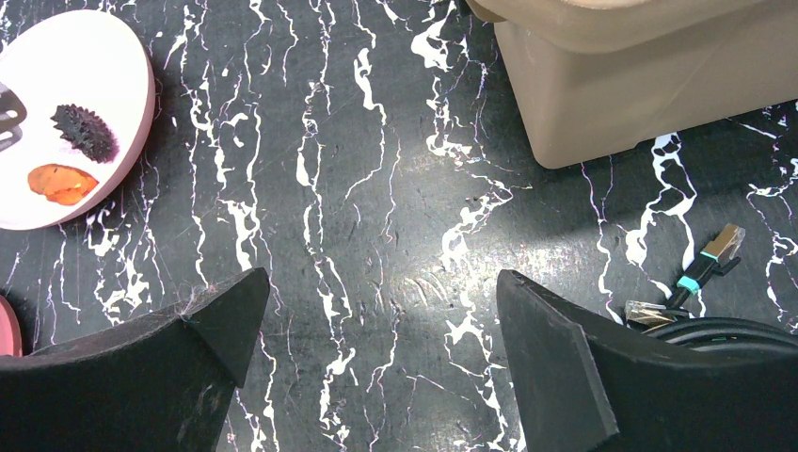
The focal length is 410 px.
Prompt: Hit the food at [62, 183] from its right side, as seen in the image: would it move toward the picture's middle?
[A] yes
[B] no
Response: [B] no

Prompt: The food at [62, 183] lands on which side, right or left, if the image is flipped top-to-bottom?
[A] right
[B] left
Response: [B] left

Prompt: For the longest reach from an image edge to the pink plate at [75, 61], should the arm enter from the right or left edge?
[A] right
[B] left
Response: [A] right

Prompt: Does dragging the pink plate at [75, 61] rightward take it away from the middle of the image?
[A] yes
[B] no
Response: [B] no

